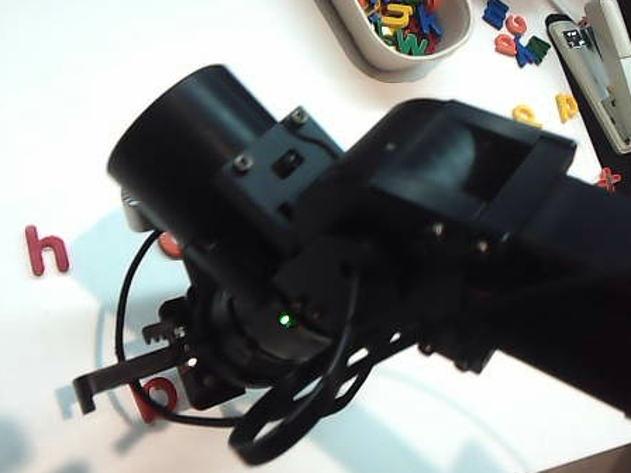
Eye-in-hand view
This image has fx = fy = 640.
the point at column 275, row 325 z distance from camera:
24.4cm
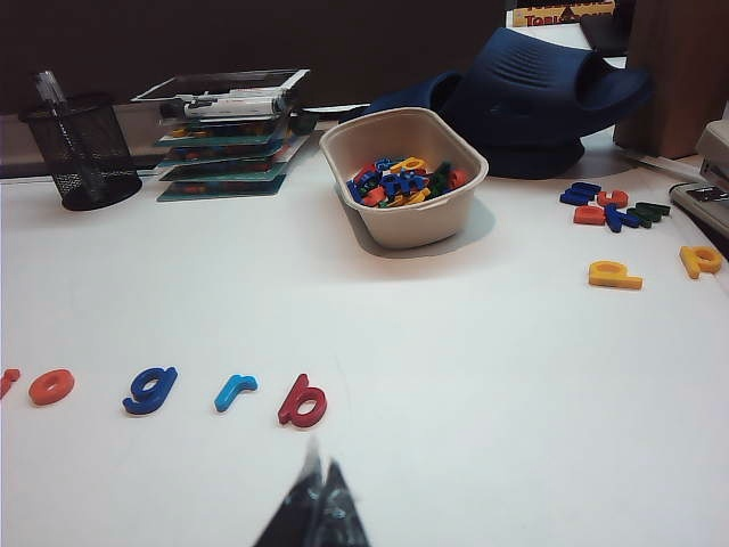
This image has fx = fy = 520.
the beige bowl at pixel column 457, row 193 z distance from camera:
37.3cm
